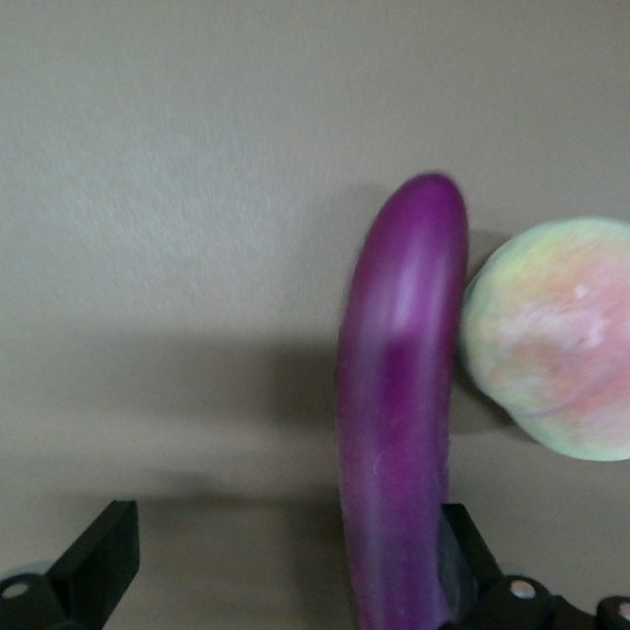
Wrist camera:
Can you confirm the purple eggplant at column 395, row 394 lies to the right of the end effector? yes
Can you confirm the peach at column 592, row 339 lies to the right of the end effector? yes
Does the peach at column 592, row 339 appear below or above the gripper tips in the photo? above
